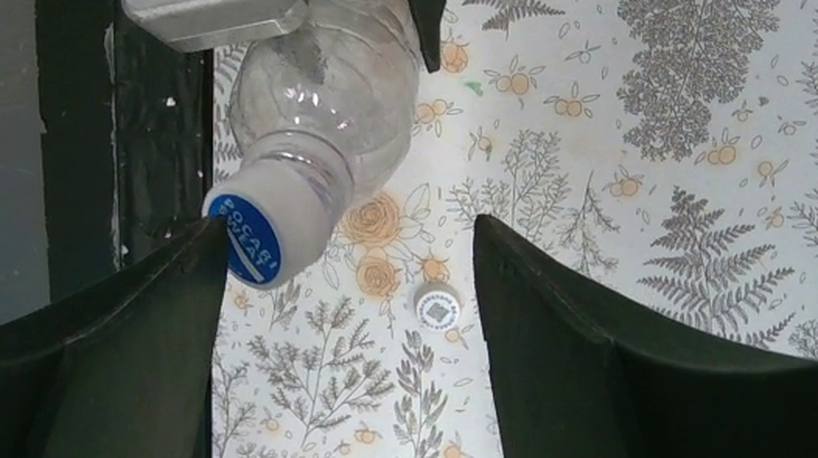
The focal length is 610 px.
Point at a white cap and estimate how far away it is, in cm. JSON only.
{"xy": [437, 300], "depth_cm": 39.6}
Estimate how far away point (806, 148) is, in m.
0.36
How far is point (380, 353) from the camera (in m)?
0.42
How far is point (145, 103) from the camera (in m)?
0.42
